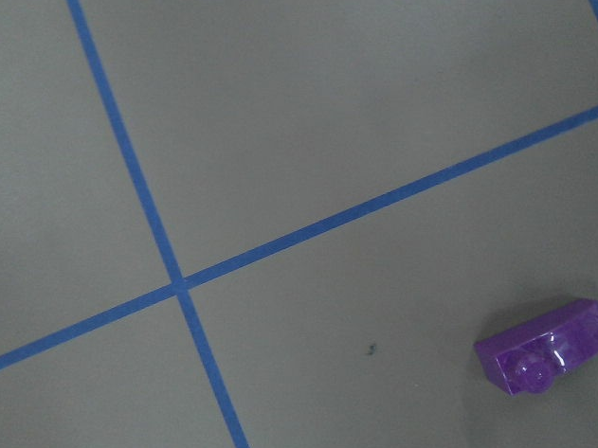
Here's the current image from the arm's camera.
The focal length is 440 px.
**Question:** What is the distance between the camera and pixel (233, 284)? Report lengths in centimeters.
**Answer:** 35 cm.

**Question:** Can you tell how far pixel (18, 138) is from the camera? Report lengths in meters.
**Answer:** 0.36 m.

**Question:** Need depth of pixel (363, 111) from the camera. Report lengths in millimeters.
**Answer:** 356 mm.

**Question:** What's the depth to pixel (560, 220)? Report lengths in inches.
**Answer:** 14 in.

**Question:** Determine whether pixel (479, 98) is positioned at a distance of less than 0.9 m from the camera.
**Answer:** Yes.

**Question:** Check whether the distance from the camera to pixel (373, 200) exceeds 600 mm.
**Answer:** No.

